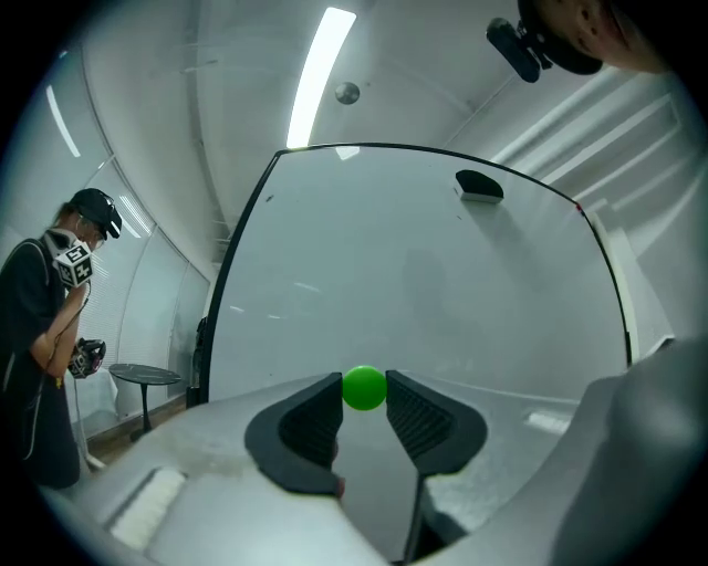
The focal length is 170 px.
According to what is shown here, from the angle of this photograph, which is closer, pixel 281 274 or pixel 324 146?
pixel 281 274

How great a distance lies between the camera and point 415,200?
0.275 meters

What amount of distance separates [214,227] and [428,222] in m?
3.509

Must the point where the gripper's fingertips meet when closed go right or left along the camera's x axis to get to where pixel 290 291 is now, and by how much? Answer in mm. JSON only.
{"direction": "left", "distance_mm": 100}

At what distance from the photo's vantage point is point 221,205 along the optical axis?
2.206 meters

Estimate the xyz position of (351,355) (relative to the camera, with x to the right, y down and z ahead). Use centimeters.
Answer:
(-0.8, 8.2, 19.2)

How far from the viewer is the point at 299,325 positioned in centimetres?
20.4

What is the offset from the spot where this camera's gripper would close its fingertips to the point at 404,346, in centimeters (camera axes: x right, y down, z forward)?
(4.9, 2.0, 8.4)

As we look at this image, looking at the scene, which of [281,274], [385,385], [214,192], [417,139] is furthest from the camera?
[214,192]

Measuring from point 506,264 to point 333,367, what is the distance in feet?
1.045

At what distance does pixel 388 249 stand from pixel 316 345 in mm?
166

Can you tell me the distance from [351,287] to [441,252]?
0.490 feet

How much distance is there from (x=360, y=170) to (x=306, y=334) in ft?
1.076

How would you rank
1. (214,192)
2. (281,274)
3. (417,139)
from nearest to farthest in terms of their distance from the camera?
(281,274) < (417,139) < (214,192)

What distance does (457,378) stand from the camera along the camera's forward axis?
0.584ft

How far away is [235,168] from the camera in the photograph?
1693mm

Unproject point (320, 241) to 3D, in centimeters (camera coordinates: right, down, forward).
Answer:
(-5.7, -7.0, 24.6)

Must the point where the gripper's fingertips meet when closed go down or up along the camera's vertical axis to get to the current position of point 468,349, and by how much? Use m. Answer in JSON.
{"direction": "down", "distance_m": 0.030}

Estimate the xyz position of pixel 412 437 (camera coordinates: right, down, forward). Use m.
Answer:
(0.027, 0.074, 0.064)

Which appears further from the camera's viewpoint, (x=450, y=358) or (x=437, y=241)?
(x=437, y=241)

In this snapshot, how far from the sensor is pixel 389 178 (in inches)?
11.69

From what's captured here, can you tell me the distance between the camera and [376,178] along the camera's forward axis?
29.7 cm

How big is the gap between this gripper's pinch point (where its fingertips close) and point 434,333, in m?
0.126

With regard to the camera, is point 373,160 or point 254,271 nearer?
point 254,271

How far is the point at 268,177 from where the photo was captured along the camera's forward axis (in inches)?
12.25

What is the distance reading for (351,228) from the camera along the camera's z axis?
0.254 meters

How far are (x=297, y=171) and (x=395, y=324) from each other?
366 millimetres
